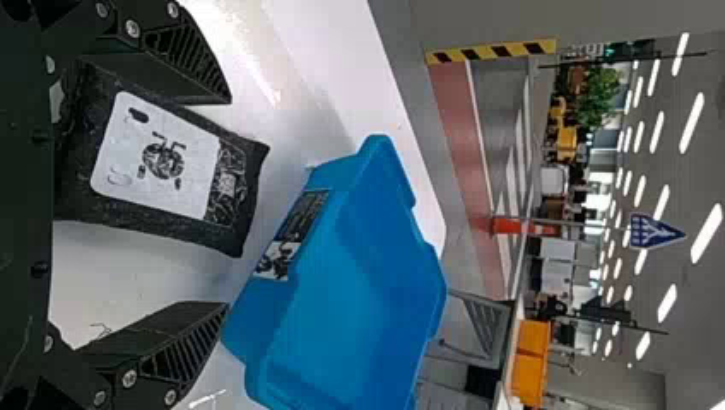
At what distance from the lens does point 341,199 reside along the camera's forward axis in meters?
0.304

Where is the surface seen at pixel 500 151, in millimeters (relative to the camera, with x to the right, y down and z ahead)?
(1854, -711, 4992)

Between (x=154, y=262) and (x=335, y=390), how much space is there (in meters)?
0.293

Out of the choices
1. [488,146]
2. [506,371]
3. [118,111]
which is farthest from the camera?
[488,146]

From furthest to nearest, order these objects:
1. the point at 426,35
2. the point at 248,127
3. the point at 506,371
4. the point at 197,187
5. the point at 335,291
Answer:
the point at 426,35, the point at 506,371, the point at 335,291, the point at 248,127, the point at 197,187

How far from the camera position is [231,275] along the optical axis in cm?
29.8

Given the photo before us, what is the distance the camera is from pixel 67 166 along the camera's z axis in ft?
0.576

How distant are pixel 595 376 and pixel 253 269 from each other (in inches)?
365.34

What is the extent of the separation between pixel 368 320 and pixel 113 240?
0.355 meters

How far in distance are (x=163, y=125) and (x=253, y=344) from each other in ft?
0.502

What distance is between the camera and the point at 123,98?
0.632 ft

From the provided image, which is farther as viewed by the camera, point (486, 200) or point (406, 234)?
point (486, 200)

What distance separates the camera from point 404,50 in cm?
223.3

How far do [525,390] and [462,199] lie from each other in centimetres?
197.5

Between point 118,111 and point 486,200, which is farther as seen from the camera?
point 486,200

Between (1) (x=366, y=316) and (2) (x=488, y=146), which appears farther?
(2) (x=488, y=146)

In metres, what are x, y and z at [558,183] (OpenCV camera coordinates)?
(4.567, -0.470, 8.613)

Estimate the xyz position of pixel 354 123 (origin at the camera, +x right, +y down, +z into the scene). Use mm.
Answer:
(-10, -94, 437)

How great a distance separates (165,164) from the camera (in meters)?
0.213

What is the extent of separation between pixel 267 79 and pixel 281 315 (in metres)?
0.194

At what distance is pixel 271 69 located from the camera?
1.038ft

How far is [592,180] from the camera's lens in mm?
9565

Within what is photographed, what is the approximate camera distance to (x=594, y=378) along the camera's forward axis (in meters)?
7.435
